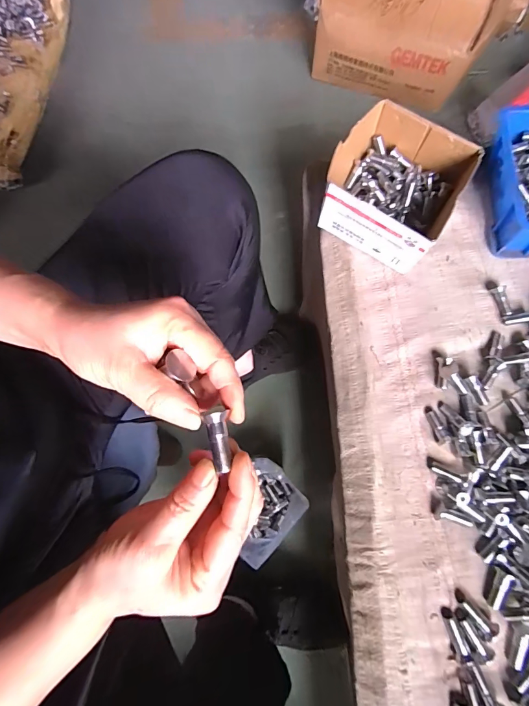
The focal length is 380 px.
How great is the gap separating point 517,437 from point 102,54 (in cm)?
124.4

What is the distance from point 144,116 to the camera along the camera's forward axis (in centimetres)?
91.6

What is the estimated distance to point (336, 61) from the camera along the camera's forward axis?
84.3cm

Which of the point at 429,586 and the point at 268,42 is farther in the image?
the point at 268,42

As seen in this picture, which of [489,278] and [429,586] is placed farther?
[489,278]

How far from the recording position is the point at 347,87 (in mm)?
890

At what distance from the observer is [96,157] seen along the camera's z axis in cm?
87.3

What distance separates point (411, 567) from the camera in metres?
0.374

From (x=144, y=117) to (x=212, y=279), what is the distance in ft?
2.495

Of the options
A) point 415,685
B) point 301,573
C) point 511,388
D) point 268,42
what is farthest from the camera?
point 268,42

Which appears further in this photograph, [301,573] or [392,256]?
[301,573]

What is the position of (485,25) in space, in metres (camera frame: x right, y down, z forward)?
(0.459, -0.676, 0.686)

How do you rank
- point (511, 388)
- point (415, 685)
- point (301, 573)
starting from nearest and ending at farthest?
point (415, 685) → point (511, 388) → point (301, 573)

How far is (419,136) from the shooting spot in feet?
1.386

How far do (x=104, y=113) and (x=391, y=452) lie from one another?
1010mm

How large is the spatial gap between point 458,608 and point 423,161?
1.615ft

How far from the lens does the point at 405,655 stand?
361 millimetres

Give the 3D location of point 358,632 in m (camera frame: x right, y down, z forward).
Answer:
(0.097, 0.271, 0.388)

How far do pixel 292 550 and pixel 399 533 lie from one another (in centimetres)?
32.8

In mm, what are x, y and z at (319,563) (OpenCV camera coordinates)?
(95, 332, 628)

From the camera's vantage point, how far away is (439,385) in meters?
0.414

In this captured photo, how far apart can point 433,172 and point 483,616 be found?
477mm

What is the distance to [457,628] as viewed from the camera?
358 millimetres
